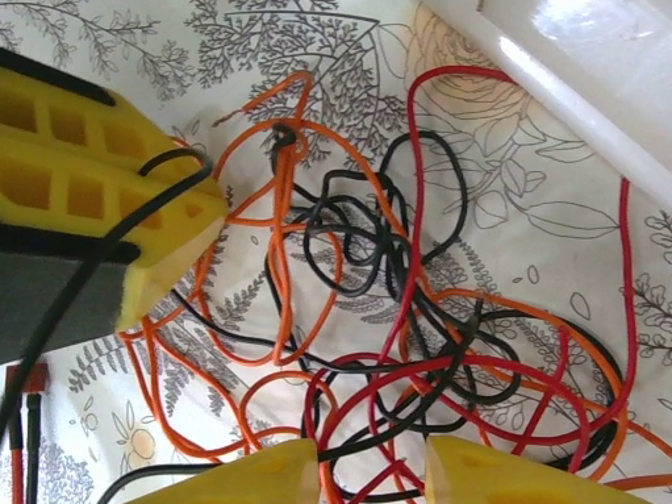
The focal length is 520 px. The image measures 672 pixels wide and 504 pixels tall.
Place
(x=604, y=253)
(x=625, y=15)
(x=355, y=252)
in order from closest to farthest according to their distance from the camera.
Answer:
(x=625, y=15) → (x=604, y=253) → (x=355, y=252)

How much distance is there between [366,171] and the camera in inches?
5.33

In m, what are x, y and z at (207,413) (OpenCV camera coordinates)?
(-0.041, 0.052, 0.166)

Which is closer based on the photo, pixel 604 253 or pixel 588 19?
pixel 588 19

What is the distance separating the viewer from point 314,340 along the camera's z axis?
0.149m

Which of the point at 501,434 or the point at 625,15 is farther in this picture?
the point at 501,434

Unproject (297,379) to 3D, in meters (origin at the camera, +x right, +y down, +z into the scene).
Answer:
(-0.011, 0.038, 0.152)

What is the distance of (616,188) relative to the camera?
0.115 metres

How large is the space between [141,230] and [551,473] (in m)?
0.093

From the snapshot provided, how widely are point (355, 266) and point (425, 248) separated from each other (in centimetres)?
2.0

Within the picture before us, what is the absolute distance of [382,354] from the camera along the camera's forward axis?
134 millimetres

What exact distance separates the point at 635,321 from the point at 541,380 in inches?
1.01

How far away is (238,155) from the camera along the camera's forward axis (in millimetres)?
157

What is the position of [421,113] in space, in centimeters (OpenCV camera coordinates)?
(2.2, -3.6, 13.4)

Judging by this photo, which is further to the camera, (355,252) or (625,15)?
(355,252)

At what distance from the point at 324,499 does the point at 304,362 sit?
0.040 m

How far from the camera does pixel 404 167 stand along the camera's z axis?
0.136 meters

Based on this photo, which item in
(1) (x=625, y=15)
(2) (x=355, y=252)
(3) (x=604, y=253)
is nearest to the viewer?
(1) (x=625, y=15)

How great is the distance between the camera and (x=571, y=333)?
0.118 meters

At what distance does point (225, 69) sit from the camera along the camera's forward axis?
0.158 meters

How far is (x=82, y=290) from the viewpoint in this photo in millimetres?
106

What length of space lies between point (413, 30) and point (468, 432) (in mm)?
106
